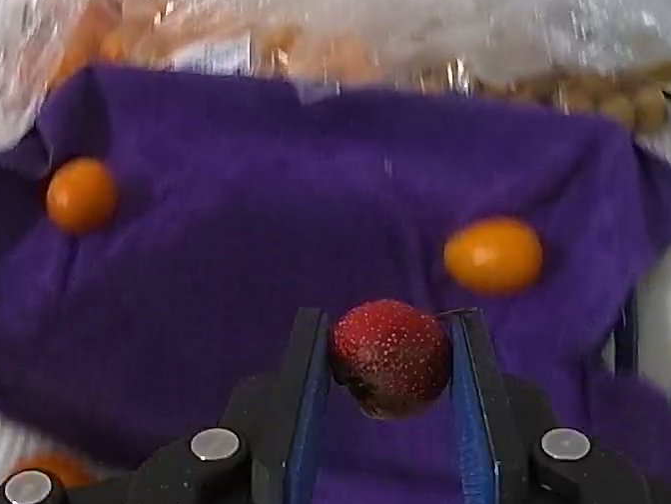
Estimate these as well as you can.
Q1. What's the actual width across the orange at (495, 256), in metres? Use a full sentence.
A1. The true width of the orange at (495, 256) is 0.04 m.

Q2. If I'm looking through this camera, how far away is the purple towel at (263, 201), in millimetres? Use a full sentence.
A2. The purple towel at (263, 201) appears at a camera distance of 315 mm.

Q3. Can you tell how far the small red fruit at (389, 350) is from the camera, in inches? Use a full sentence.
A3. From the viewpoint of this photo, the small red fruit at (389, 350) is 4 in away.

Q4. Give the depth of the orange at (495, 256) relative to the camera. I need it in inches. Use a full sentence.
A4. The depth of the orange at (495, 256) is 10 in.

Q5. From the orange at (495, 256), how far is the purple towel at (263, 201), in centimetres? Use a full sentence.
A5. Measured in 3D, the distance from the orange at (495, 256) to the purple towel at (263, 201) is 13 cm.

